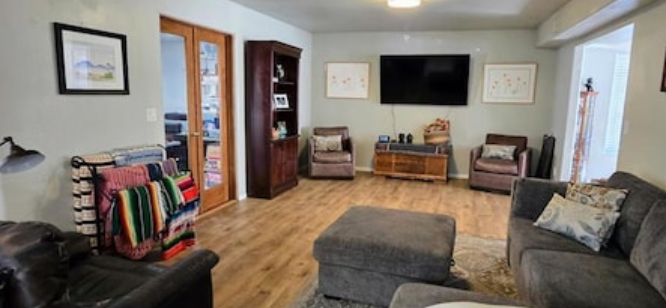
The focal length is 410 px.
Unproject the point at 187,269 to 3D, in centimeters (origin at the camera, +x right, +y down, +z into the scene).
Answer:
(-64, 51, 181)

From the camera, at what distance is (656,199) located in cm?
233

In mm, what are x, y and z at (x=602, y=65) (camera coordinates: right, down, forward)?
(3827, -1257, 5614)

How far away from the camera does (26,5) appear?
2.59 metres

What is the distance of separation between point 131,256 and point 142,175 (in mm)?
594

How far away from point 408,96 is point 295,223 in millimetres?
3374

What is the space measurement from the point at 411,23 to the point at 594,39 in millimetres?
2349

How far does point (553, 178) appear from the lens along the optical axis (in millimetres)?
5617

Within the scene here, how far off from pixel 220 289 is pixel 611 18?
13.4ft

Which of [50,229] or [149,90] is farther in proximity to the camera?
[149,90]

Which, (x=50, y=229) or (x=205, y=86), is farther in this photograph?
(x=205, y=86)

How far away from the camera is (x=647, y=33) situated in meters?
3.19

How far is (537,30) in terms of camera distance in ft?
19.4

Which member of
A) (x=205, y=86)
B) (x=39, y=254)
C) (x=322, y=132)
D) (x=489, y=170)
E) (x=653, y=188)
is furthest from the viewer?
(x=322, y=132)

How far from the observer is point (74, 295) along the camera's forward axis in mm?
1849

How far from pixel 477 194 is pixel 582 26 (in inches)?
96.3

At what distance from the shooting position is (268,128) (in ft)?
16.7

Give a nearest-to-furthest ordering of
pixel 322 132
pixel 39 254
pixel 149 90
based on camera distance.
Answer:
pixel 39 254
pixel 149 90
pixel 322 132

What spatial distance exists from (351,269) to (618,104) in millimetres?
5260

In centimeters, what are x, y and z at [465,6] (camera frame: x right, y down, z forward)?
(153, -169, 461)

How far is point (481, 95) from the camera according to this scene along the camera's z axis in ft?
20.9

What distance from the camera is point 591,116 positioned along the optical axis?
5591 mm

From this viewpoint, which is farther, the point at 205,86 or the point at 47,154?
the point at 205,86
